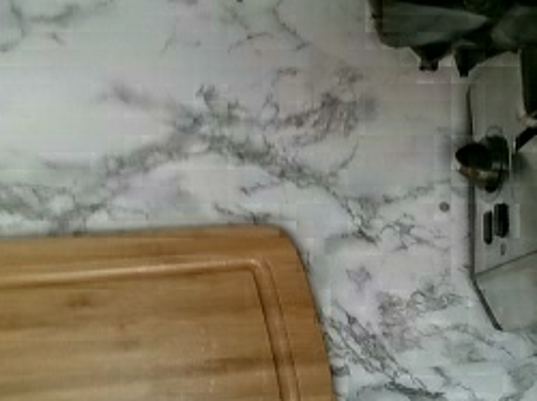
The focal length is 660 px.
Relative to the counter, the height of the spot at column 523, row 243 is 8.2 centimetres.
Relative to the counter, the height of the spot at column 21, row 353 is 1.9 centimetres.
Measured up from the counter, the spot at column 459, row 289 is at 0.0 centimetres.
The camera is 35.1 centimetres above the counter.
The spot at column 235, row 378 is 1.9 centimetres above the counter.
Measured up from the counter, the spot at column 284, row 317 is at 1.9 centimetres.
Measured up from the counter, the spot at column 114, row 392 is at 1.9 centimetres.
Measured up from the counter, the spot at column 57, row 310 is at 1.9 centimetres.
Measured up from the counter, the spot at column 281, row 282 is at 1.9 centimetres.
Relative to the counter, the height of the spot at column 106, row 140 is 0.0 centimetres.
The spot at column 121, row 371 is 1.9 centimetres above the counter.
